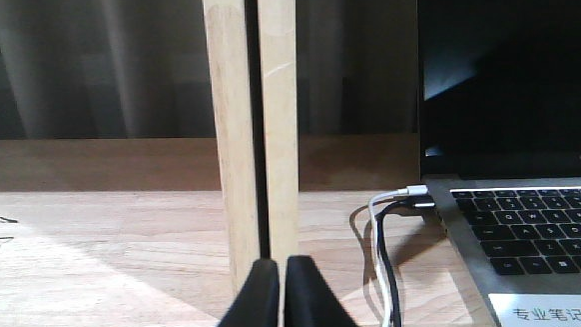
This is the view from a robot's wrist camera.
Prompt: The small white sticker is the target. How far do I shift sideways and vertically to align? Use a full sentence.
Response: Aiming the tool tip at the small white sticker without moving forward requires 162 mm right and 129 mm down.

Prompt: Determine the axial distance between the fingertips and the small white sticker. Use a full sentence.
Response: To be level with the small white sticker, the gripper must still advance 144 mm.

